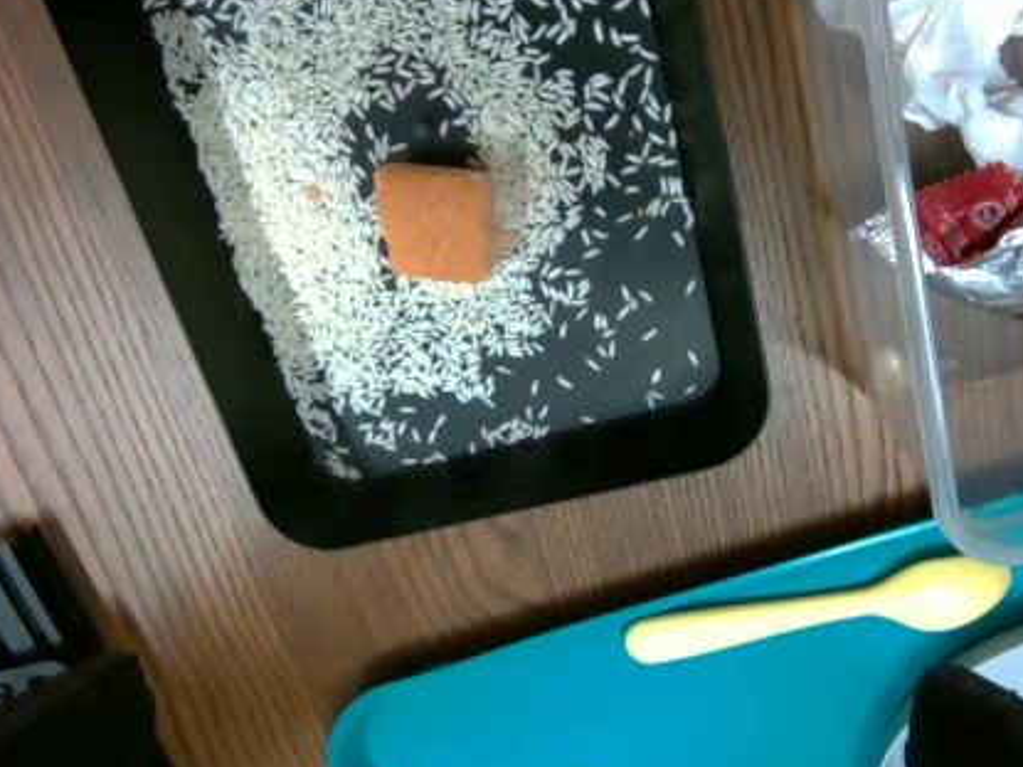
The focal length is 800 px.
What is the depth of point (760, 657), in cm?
35.1
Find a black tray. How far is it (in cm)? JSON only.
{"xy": [329, 511], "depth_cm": 31.5}
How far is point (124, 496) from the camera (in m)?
0.34
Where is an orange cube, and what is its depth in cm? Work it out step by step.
Pixel: (435, 200)
Endpoints: (382, 219), (495, 228)
Size in pixels = √((495 − 382)² + (228 − 219)²) = 113 px
True size ≈ 3.8 cm
Depth = focal length × true size / size in pixels = 800 × 3.8 / 113 = 26.9 cm
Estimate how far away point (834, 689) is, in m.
0.35
